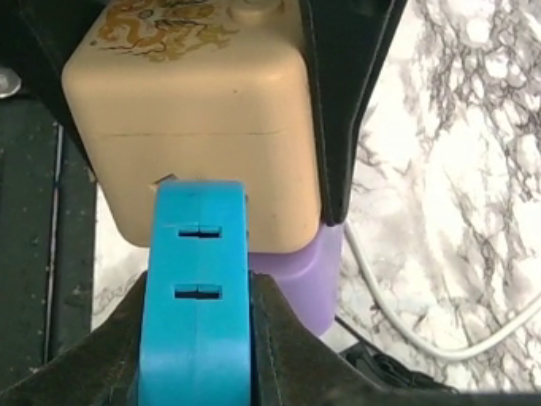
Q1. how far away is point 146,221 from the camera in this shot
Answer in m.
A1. Estimated at 0.164 m.

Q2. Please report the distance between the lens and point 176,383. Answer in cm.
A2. That's 8.8 cm.

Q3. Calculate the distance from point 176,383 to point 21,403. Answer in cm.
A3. Approximately 2.2 cm.

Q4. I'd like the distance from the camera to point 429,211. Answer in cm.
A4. 51.1 cm.

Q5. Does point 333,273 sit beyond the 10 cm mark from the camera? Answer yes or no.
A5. Yes

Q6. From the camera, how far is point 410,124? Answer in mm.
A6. 546 mm from the camera.

